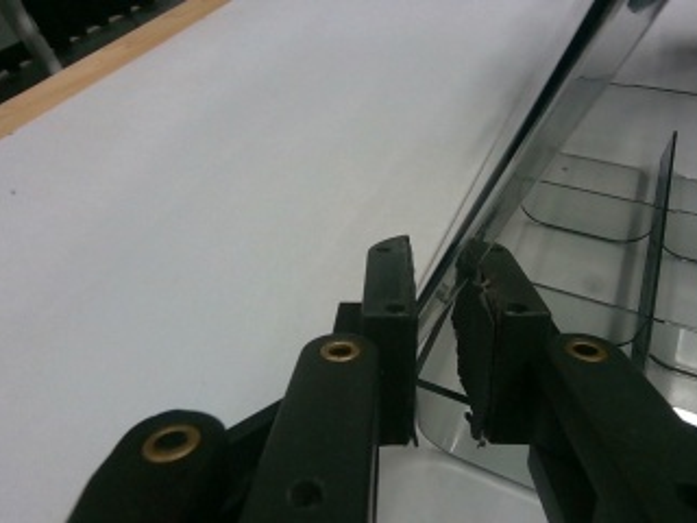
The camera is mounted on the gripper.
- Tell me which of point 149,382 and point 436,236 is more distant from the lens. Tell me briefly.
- point 436,236
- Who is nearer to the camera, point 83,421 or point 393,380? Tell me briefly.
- It looks like point 393,380 is nearer.
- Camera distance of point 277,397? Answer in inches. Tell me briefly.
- Its depth is about 7in.
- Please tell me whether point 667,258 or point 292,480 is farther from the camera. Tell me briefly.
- Point 667,258 is the more distant one.
